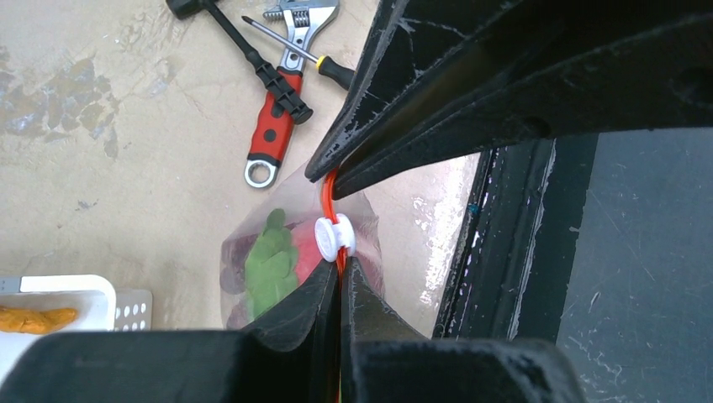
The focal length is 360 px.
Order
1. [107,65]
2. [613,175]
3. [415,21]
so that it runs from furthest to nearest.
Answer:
1. [613,175]
2. [107,65]
3. [415,21]

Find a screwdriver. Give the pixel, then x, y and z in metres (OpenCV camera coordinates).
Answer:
[324,65], at (-0.040, -0.147, 0.387)

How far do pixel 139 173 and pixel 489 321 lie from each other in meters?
0.39

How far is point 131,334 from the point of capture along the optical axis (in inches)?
1.32

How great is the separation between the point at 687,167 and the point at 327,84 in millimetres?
437

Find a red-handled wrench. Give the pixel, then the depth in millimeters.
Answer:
(273,130), 374 millimeters

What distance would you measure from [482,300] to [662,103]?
342mm

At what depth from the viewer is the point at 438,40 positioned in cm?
7.8

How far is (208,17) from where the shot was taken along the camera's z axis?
0.41 metres

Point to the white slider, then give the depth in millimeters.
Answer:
(334, 238), 140 millimeters

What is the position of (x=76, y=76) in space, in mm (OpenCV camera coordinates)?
(-299, -133, 377)

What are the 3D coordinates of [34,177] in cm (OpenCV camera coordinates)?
(-32.2, -2.5, 35.3)

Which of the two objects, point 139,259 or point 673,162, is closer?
point 139,259

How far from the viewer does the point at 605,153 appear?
419 millimetres

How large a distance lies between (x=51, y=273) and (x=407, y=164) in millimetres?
390

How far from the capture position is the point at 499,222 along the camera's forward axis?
0.39 m

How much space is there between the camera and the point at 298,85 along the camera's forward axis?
38.8 centimetres

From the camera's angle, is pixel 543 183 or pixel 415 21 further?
pixel 543 183

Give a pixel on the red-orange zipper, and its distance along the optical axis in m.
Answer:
(329,189), 0.131 m

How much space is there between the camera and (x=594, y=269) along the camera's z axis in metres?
0.39

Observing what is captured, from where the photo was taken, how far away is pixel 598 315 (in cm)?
38.1
